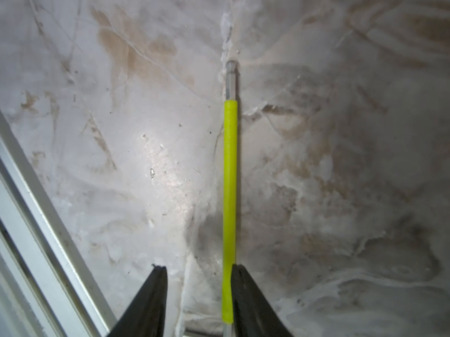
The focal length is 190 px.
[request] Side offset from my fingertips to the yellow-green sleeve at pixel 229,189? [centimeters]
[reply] right: 1.5
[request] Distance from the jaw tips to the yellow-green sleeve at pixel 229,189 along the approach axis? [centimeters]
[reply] 2.6
